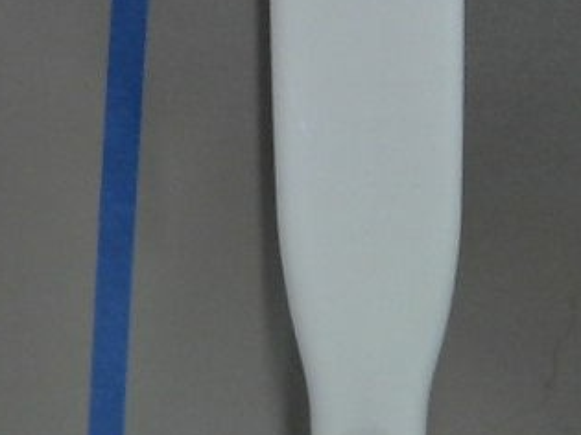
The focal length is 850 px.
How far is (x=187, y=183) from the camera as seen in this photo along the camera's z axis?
0.230 metres

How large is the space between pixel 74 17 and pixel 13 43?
0.018 m

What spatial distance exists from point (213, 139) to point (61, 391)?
8.3 cm

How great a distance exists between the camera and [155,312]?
0.237m

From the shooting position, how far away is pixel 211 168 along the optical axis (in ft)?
0.749

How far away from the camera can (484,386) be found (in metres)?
0.232

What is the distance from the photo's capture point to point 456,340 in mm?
231

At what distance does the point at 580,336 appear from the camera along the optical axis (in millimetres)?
228

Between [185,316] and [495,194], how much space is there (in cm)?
8.9

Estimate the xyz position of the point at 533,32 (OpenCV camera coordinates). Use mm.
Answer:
(63, -48, 215)

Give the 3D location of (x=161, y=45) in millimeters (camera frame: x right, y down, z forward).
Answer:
(-34, -46, 224)

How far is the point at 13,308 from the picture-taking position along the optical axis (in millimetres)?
240

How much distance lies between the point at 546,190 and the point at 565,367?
0.048 metres

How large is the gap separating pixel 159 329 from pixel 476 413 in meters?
0.088

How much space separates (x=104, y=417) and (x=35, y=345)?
27 mm

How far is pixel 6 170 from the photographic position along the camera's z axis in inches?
9.20

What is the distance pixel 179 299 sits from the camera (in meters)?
0.236

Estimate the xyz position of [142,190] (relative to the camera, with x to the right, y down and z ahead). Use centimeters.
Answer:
(-4.0, -0.7, 23.1)
